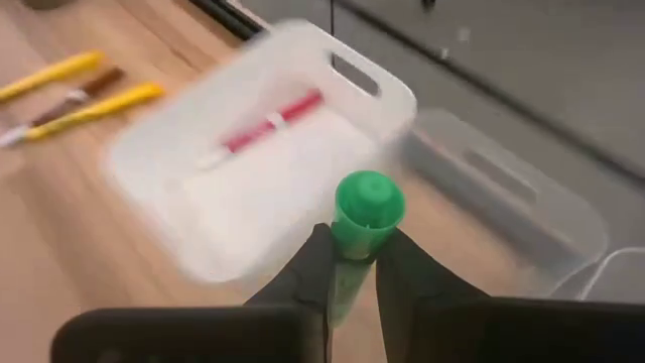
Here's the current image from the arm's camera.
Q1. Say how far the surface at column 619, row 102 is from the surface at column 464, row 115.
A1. 637 millimetres

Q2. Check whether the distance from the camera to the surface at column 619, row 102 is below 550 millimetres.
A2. no

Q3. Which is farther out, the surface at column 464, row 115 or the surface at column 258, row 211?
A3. the surface at column 464, row 115

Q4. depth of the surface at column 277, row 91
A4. 319 millimetres

